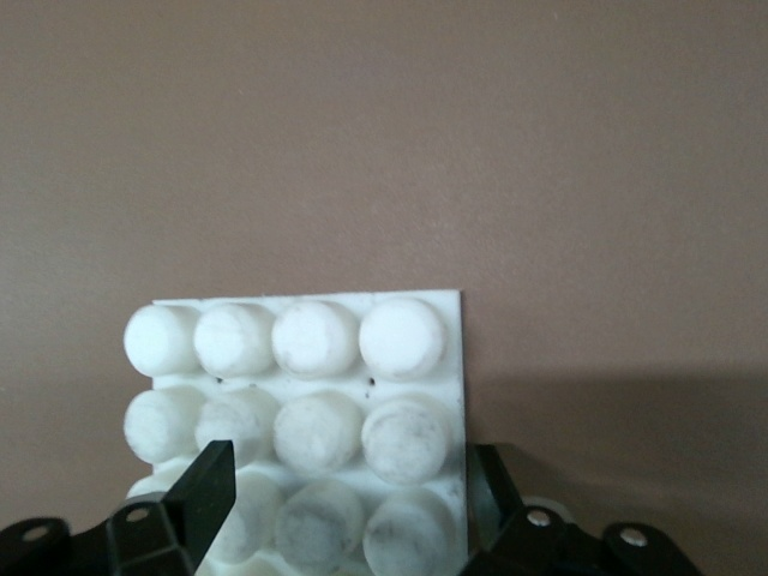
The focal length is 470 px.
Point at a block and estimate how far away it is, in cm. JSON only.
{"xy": [334, 390], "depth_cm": 16.4}
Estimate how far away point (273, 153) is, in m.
0.188
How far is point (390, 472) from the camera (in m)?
0.143
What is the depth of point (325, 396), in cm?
15.9
